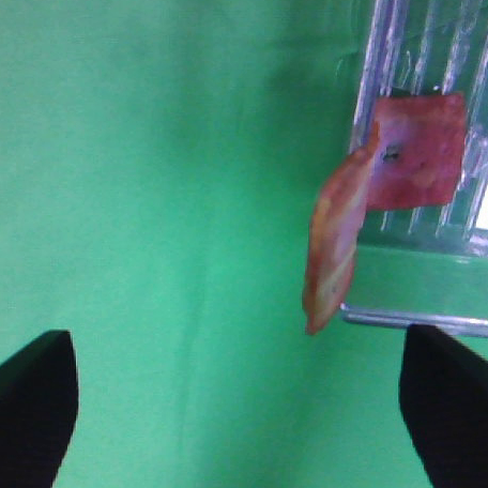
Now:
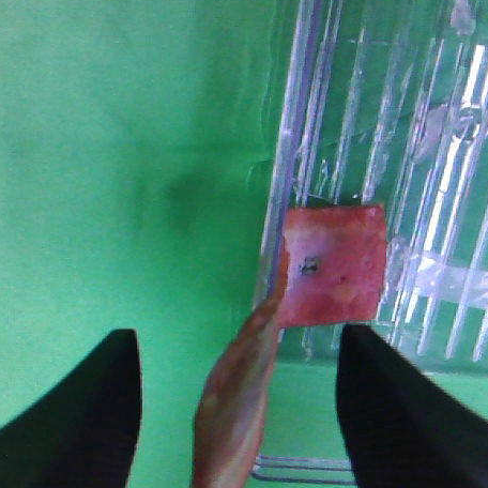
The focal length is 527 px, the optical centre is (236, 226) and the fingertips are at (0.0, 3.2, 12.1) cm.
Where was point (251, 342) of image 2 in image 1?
[353, 170]
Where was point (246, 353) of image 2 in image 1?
[349, 180]
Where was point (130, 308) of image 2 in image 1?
[230, 194]
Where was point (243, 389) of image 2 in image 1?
[345, 213]
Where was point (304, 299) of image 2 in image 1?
[385, 185]
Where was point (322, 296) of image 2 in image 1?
[402, 182]
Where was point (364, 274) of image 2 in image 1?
[442, 160]
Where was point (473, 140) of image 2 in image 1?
out of view
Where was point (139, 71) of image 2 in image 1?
out of view
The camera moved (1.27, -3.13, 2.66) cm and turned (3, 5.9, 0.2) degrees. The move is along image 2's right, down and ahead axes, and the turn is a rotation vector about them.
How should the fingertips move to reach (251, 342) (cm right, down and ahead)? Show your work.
Match in image 1: (353, 170)
Lens distortion: small
Without the rotation = (353, 170) rotated by (-3, -5.9, -0.2) degrees = (297, 198)
Shift in y = 198 - 342 = -144 px
Pixels from centre = 198 - 226 = -28 px
Depth = (focal length * move down - pixels from centre * move ahead) / shift = (527 * (-3.13) - (-28) * 2.66) / (-144) = (-1649.51 - (-74.48)) / (-144) = -1575.03 / (-144) = 10.9 cm
Right of the camera = (x - centre x) * depth / focal length = (251 - 236) * 10.9 / 527 = 0.3 cm
Down from the camera = (y - centre y) * depth / focal length = (342 - 226) * 10.9 / 527 = 2.4 cm
From the fingertips = (right, down, depth) - fingertips = (0.3, 2.4, 10.9) - (0.0, 3.2, 12.1) = (0.3, -0.8, -1.2) cm
If I closed now, would that point be between the fingertips? maybe
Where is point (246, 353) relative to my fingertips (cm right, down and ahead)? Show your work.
Match in image 1: (349, 180)
Lens distortion: small
Without the rotation = (349, 180) rotated by (-3, -5.9, -0.2) degrees = (293, 208)
Shift in y = 208 - 353 = -145 px
Pixels from centre = 208 - 226 = -18 px
Depth = (focal length * move down - pixels from centre * move ahead) / shift = (527 * (-3.13) - (-18) * 2.66) / (-145) = (-1649.51 - (-47.88)) / (-145) = -1601.63 / (-145) = 11.0 cm
Right of the camera = (x - centre x) * depth / focal length = (246 - 236) * 11.0 / 527 = 0.2 cm
Down from the camera = (y - centre y) * depth / focal length = (353 - 226) * 11.0 / 527 = 2.7 cm
From the fingertips = (right, down, depth) - fingertips = (0.2, 2.7, 11.0) - (0.0, 3.2, 12.1) = (0.2, -0.5, -1.1) cm
If I closed now, would that point be between the fingertips? yes
